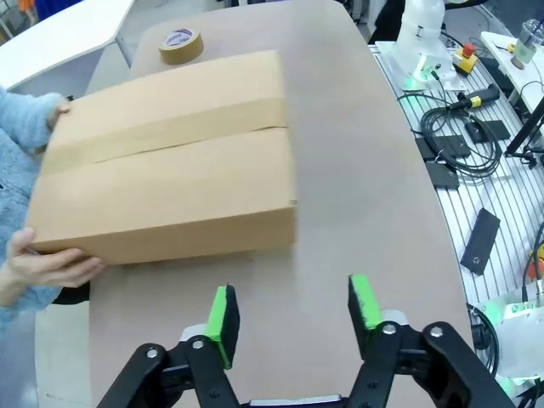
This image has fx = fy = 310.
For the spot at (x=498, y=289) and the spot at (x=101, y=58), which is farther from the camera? The spot at (x=101, y=58)
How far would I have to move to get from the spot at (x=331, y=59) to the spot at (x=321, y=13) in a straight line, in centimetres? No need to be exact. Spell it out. Twenty-two centimetres
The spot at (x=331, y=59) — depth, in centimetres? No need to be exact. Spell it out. Sixty-three centimetres
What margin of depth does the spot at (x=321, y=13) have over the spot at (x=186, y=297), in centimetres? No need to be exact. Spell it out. Twenty-nine centimetres
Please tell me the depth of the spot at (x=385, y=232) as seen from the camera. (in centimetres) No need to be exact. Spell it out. Forty-five centimetres
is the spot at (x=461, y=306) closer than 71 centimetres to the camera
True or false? True
